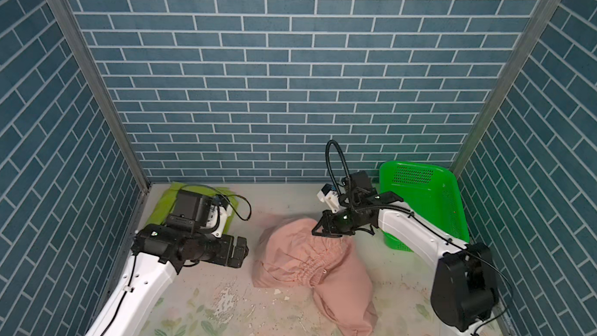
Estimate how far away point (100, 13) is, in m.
0.833
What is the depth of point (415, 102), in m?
1.018
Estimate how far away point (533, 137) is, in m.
0.856
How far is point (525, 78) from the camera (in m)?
0.895
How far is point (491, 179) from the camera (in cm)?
104.2
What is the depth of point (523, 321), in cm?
89.4
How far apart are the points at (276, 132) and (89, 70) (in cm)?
58.1
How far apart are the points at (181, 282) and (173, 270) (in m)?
0.504
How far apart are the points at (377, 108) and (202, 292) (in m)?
0.806
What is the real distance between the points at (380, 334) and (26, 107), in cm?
102.5
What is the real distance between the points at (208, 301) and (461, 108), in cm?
100.7
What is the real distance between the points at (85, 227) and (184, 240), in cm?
56.4
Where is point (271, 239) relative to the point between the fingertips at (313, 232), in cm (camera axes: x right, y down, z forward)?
-12.0, 2.3, 0.8
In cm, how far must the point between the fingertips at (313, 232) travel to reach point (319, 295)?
17.8
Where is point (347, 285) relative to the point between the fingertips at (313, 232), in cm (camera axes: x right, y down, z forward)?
9.5, 15.0, -1.7
